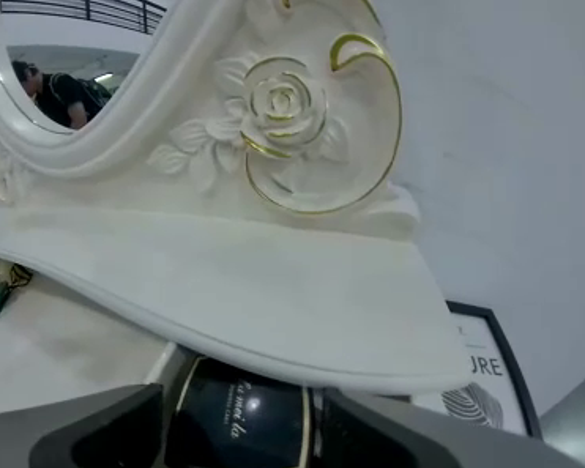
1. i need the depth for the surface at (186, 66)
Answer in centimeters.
15.5 cm from the camera.
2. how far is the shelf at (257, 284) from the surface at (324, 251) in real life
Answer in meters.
Around 0.063 m.
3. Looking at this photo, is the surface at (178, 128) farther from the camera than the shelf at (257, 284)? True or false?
True.
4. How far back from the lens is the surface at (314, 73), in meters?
Around 0.157 m.
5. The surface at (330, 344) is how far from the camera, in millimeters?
112 mm.
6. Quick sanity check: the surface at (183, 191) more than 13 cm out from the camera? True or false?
True.
